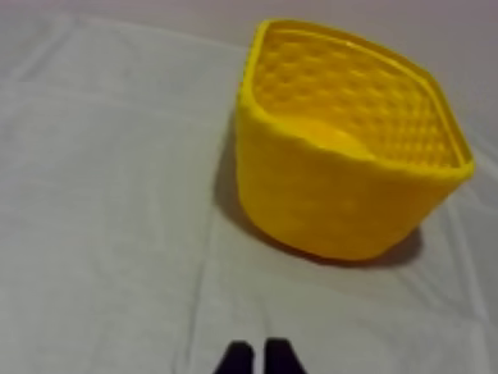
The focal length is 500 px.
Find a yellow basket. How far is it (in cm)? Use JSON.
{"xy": [355, 158], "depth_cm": 29.7}
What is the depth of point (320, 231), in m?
0.35
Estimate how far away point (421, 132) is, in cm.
43.7
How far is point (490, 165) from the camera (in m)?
0.58
